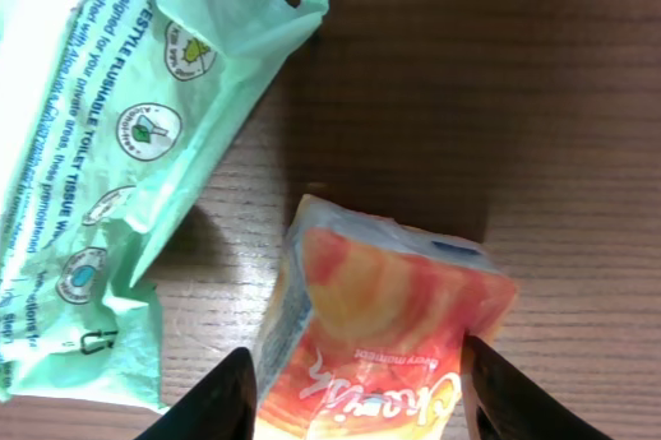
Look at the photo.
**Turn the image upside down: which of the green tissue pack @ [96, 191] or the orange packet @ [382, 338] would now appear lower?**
the green tissue pack

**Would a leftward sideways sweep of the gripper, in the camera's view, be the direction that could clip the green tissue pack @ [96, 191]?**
yes

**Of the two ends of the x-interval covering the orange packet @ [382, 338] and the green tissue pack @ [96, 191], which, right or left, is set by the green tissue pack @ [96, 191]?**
left

